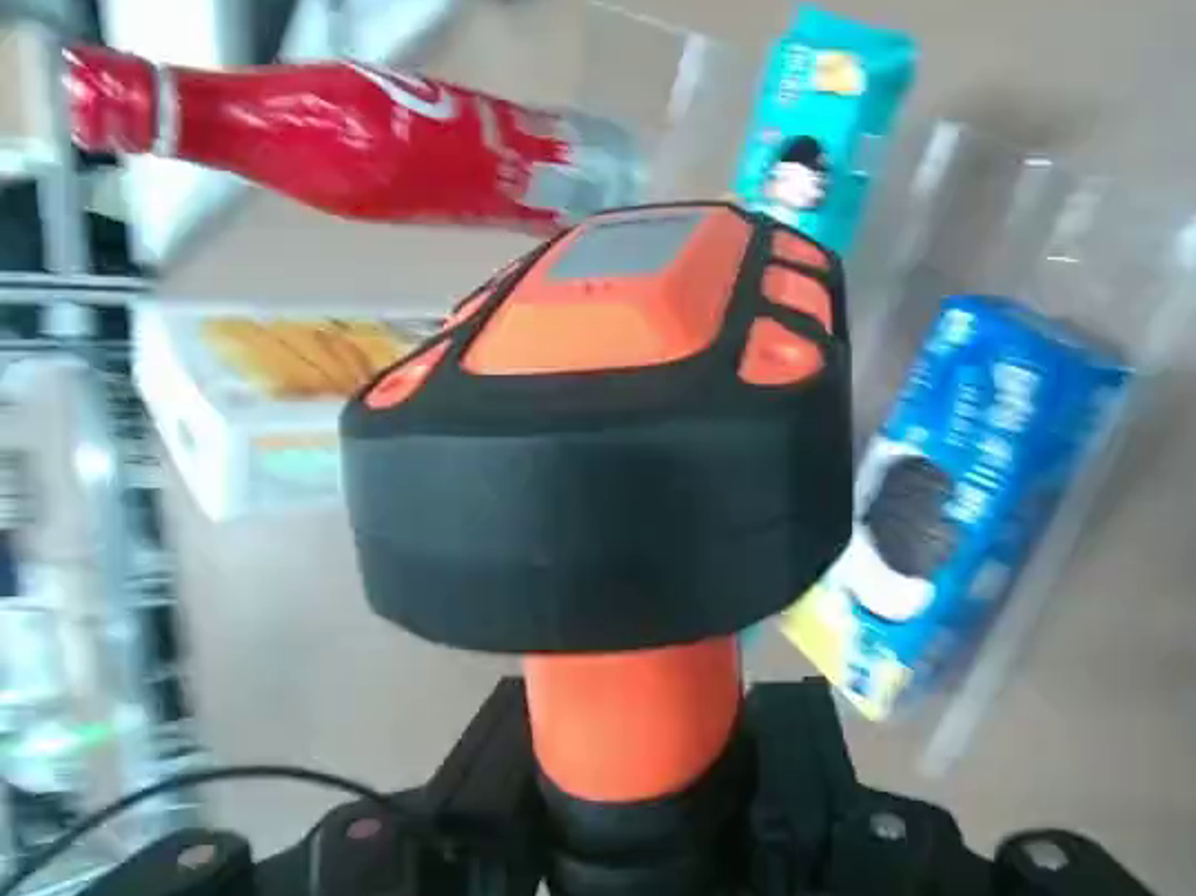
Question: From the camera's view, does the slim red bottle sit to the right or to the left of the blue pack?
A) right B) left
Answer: B

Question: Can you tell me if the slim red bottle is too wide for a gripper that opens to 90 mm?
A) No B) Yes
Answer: A

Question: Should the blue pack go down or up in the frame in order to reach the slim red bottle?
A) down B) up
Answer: B

